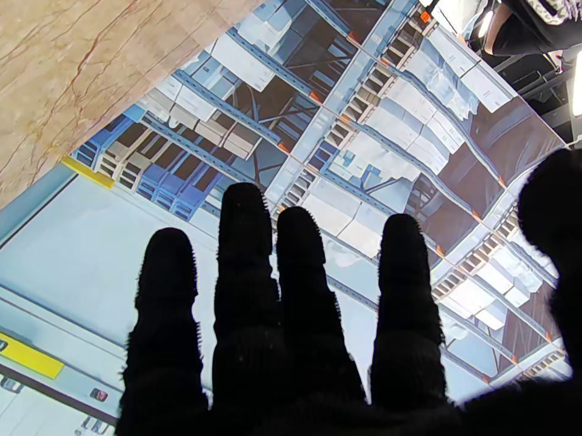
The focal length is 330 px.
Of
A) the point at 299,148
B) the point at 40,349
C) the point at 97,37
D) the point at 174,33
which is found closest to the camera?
the point at 97,37

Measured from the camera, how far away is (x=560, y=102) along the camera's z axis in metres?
3.778

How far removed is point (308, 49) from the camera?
2.243 feet

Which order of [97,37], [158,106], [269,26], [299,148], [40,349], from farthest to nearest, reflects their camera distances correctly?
[269,26]
[299,148]
[158,106]
[40,349]
[97,37]

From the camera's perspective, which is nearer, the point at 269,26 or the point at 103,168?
the point at 103,168

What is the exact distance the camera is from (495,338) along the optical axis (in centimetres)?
63.5

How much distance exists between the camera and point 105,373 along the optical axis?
0.398 metres

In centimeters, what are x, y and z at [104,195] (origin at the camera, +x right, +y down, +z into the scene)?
(-24.8, -3.0, 45.7)

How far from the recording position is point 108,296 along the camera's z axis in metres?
0.425

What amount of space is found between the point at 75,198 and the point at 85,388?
0.230m

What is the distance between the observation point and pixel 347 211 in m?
0.576

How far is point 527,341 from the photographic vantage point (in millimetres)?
668

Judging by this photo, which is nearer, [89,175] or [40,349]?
[40,349]

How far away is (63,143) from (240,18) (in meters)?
0.398

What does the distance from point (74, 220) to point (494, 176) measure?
89.4 cm

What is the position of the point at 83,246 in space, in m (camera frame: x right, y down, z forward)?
(-0.259, 0.036, 0.432)

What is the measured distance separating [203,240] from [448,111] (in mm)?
675

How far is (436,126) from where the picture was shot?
2.462ft

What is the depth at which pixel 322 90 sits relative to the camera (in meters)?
0.658

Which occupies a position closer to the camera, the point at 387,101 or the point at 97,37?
the point at 97,37

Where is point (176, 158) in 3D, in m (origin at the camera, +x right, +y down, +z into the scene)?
(-0.170, -0.089, 0.506)

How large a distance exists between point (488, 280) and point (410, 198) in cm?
25.5

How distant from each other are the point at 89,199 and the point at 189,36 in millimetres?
270
